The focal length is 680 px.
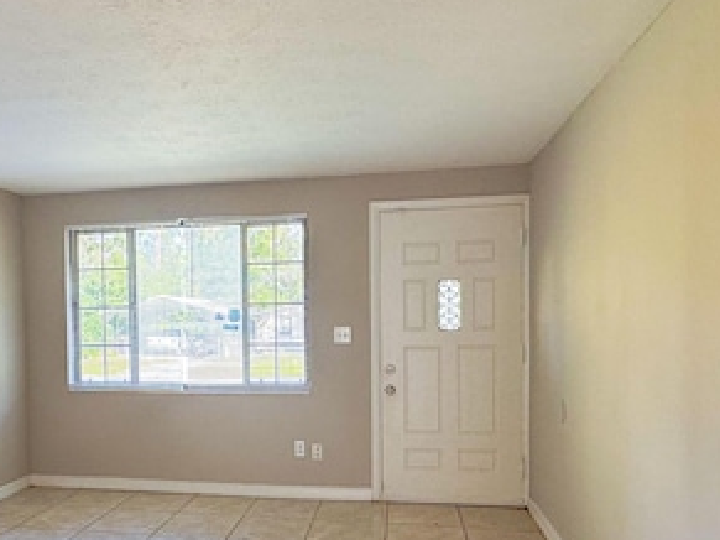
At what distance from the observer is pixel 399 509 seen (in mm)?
4590

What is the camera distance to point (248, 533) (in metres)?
3.93

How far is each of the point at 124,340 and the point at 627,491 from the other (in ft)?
12.0

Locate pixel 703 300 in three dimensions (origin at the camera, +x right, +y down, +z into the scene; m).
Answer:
(0.95, 0.12, 2.15)

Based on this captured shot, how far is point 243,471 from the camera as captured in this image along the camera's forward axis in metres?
4.81

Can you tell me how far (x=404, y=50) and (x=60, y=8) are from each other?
1266 millimetres

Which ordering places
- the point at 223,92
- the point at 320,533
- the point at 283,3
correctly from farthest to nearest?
the point at 320,533, the point at 223,92, the point at 283,3

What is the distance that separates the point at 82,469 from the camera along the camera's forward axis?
16.0ft

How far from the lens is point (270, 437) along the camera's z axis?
4.82 m

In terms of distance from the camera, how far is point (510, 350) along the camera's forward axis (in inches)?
189

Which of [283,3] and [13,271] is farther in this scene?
[13,271]

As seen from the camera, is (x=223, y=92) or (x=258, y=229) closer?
(x=223, y=92)

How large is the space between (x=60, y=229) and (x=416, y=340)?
2.84 m

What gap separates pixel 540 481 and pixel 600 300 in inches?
65.8

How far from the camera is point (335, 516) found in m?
4.37

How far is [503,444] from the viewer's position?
4.76 metres

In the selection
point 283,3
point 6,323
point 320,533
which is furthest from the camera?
point 6,323

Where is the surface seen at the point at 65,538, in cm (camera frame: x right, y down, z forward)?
(-180, 163, 368)

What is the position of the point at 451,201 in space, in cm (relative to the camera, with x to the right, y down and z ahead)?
(56, -41, 492)

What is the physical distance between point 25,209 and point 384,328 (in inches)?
116

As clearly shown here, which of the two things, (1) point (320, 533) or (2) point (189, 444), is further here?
(2) point (189, 444)

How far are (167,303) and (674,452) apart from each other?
12.1 feet

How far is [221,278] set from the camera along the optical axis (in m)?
4.99
